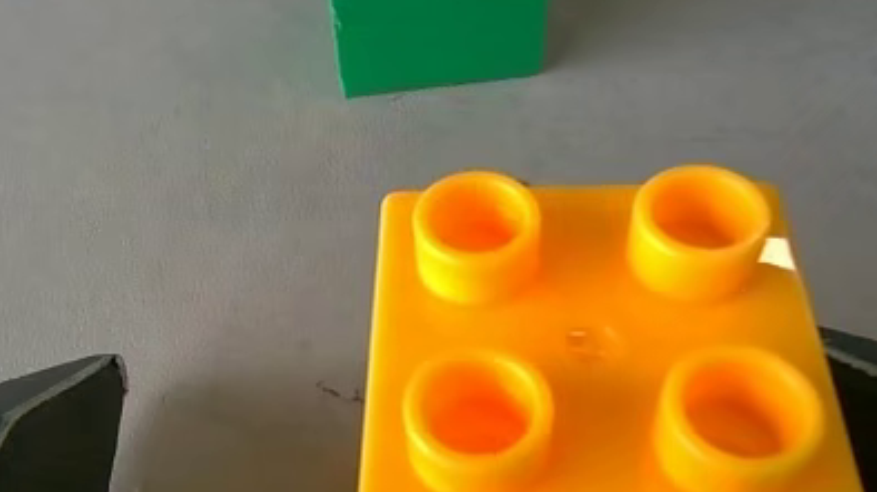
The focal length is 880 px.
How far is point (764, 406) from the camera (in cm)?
6.3
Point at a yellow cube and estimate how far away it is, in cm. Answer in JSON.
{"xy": [599, 459], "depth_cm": 6.4}
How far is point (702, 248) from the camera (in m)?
0.074
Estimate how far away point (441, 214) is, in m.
0.074
